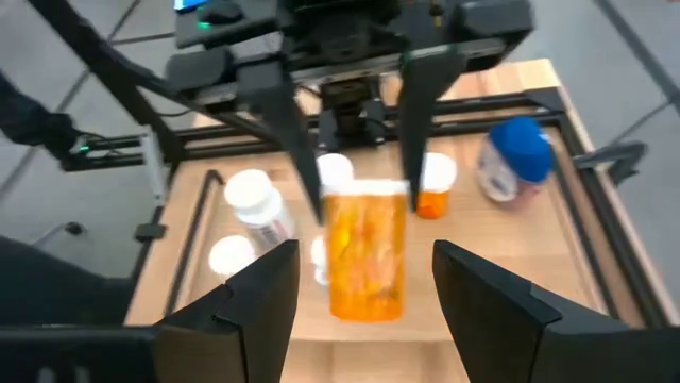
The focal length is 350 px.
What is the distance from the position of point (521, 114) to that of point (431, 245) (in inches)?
14.98

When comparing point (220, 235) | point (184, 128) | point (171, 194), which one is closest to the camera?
point (220, 235)

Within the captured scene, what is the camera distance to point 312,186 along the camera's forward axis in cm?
18.3

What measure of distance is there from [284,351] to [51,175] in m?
2.582

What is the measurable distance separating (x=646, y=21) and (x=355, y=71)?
2664 mm

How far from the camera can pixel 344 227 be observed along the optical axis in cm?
16.4

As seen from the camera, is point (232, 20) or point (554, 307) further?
point (232, 20)

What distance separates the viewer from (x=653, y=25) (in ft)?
6.345

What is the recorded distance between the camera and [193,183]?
2.208 ft

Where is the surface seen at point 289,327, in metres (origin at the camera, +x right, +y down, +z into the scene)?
(-0.013, 0.036, 0.092)

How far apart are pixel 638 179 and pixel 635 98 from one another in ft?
1.686

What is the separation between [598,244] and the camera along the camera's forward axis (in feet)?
1.557

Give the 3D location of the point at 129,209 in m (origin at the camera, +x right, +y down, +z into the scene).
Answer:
(-1.081, 0.075, 1.779)

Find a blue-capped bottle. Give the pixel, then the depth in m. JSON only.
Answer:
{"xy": [510, 160], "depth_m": 0.318}

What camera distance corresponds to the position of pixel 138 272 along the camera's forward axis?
0.582 meters

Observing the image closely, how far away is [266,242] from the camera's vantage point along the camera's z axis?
381 millimetres

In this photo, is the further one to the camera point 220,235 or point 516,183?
point 220,235

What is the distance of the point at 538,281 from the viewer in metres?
0.333
